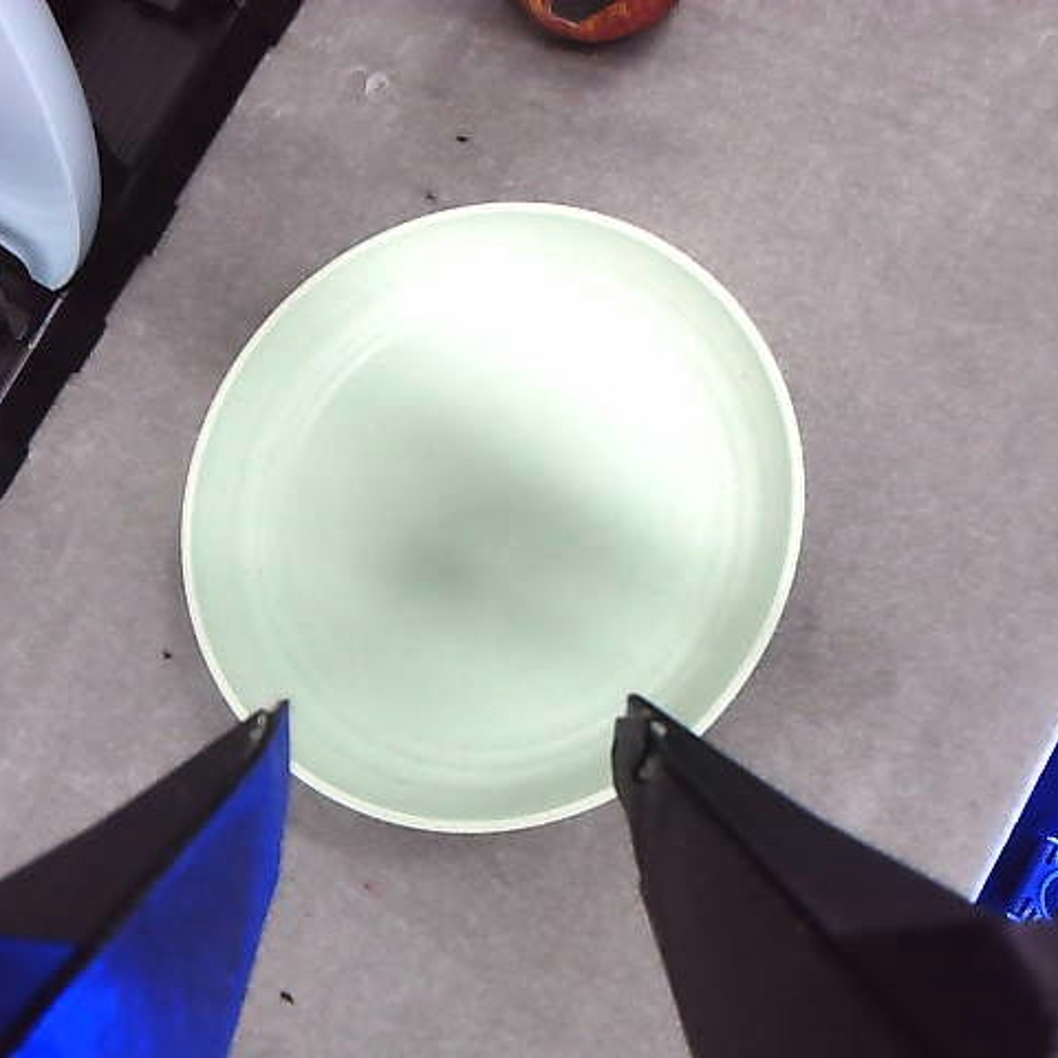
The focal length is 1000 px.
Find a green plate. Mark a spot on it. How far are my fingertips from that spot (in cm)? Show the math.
Where the fingertips would meet: pixel (454, 732), depth ≈ 13.3 cm
Green plate: pixel (494, 490), depth ≈ 33.7 cm
Ahead = object depth - fingertip depth = 33.7 - 13.3 = 20.4 cm
Right of the fingertips ≈ 1.4 cm
Down from the fingertips ≈ -4.0 cm
Total distance = √(ahead² + right² + down²) = √(20.4² + 1.4² + (-4.0)²) = 20.8 cm
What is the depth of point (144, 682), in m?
0.365
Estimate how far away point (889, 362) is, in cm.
30.8
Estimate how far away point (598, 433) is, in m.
0.329
